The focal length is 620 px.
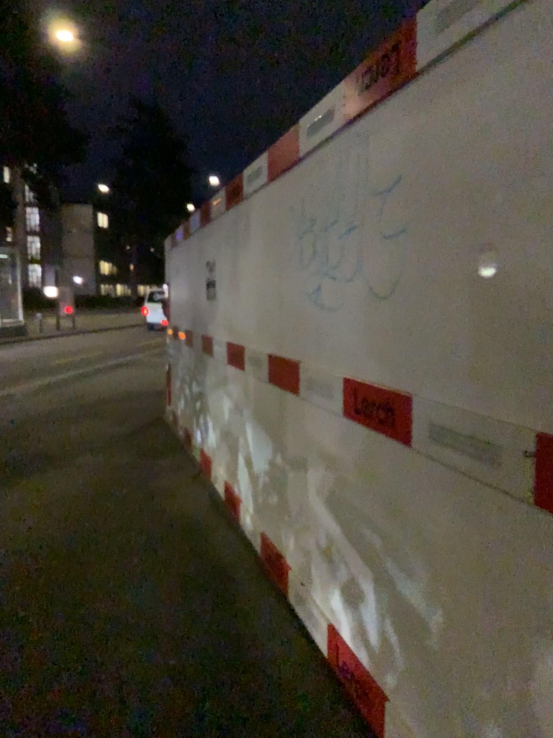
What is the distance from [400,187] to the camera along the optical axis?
176cm

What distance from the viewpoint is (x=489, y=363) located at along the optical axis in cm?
138

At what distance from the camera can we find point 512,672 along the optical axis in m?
1.34

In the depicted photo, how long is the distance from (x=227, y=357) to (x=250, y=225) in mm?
992

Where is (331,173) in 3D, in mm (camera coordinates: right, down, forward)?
(206, -692, 2277)

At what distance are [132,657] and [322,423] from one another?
118 cm

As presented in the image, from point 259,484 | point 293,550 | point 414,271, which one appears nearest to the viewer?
point 414,271

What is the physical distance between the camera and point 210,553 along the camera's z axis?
11.1 ft

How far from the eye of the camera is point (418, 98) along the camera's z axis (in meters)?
1.65

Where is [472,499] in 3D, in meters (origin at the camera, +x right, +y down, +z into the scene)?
(0.47, 0.33, 1.47)

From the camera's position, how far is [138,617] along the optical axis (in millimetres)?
2723

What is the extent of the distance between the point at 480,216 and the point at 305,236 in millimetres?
1263

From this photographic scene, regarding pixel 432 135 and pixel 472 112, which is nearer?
pixel 472 112

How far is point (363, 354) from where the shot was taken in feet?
6.84

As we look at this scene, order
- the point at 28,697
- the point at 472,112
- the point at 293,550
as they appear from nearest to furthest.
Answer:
the point at 472,112
the point at 28,697
the point at 293,550

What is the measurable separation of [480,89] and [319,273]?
3.75ft

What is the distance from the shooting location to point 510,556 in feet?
4.40

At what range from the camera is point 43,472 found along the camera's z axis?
4.98 meters

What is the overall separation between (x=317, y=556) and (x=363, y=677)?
0.55 meters

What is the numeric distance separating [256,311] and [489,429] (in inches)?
86.2

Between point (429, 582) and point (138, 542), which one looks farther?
point (138, 542)

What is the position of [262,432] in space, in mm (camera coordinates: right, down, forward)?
(-73, 392, 3391)
